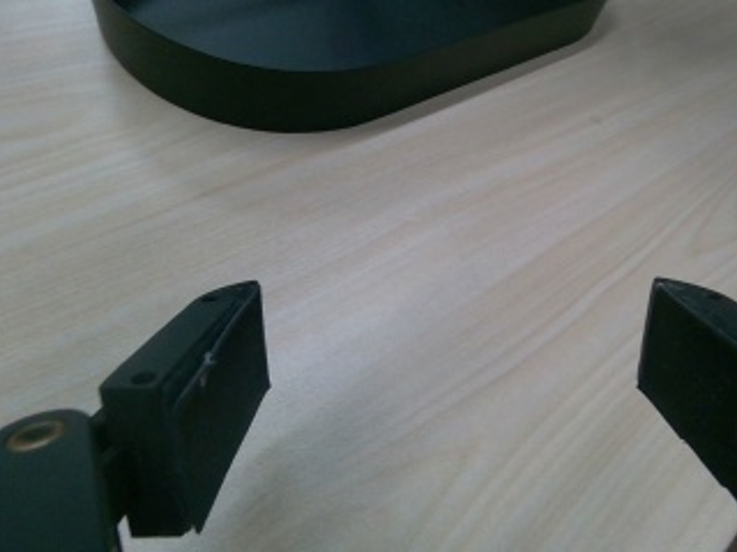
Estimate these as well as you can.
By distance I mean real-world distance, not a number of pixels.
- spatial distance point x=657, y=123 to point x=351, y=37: 16.4 cm
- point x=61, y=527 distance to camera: 5.1 cm
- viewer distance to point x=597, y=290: 18.6 cm
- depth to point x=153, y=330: 15.2 cm
